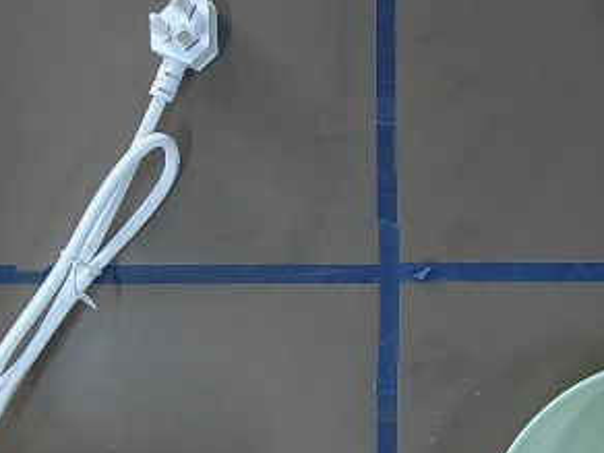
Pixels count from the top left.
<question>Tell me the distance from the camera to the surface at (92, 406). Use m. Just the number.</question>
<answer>0.501</answer>
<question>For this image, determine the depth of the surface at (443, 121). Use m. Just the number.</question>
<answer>0.488</answer>
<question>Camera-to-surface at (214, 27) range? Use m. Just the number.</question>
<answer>0.482</answer>
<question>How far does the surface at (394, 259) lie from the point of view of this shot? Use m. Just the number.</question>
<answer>0.491</answer>
